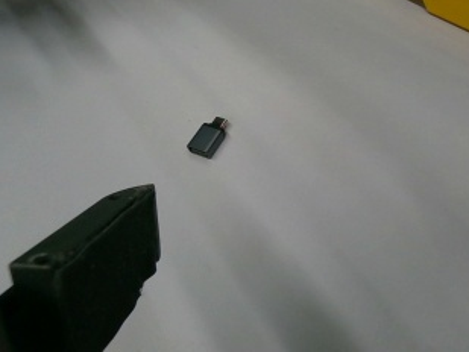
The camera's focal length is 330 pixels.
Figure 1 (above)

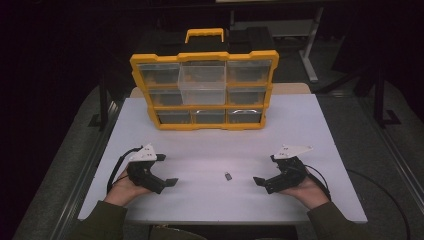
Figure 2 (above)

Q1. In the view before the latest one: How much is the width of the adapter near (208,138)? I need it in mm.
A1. 15 millimeters

